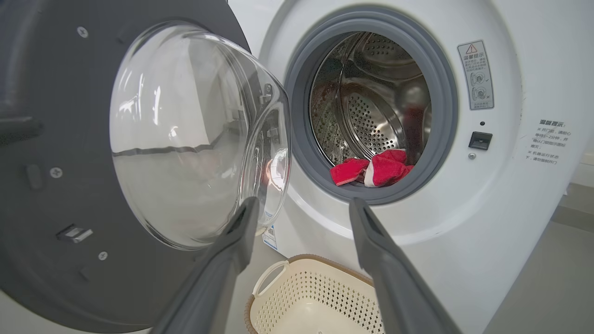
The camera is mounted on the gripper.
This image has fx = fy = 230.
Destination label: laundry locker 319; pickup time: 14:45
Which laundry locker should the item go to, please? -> Laundry locker 319
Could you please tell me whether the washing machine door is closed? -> No, the washing machine door is open.
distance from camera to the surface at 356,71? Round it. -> 0.73 m.
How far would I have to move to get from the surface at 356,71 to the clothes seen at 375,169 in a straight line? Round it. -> 0.42 m.
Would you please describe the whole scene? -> A white front-loading washing machine stands with its round door swung open, and some red and white fabric lies in its metal drum. A cream-coloured basket with small holes sits on the floor below, and two dark gripper fingers reach in from the bottom of the view.
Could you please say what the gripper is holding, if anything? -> Nothing; it's empty.
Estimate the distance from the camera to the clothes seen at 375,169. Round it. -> 0.48 m.
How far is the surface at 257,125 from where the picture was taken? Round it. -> 0.31 m.
